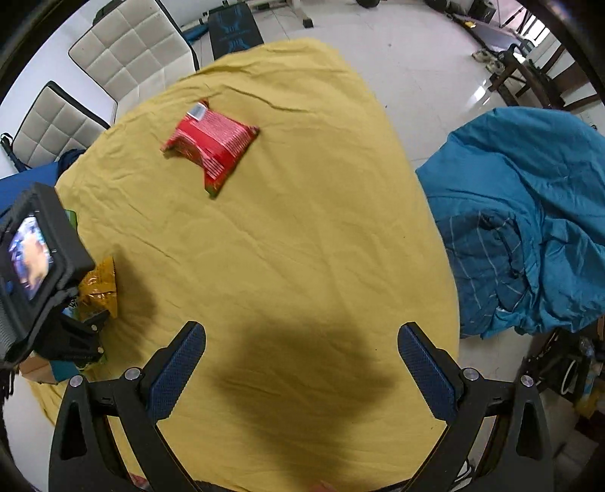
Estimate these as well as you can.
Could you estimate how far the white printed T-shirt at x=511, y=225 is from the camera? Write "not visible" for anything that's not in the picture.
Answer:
not visible
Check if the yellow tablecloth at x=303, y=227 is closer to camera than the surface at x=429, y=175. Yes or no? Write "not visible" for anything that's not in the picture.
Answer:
yes
